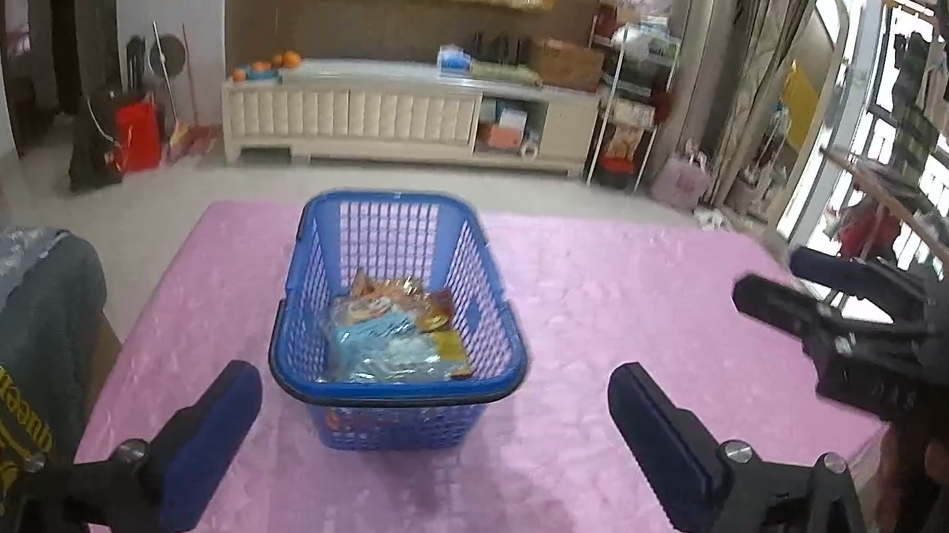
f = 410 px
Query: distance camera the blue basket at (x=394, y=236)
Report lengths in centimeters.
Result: Its depth is about 47.0 cm.
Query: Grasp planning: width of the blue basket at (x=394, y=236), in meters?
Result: Roughly 0.179 m.
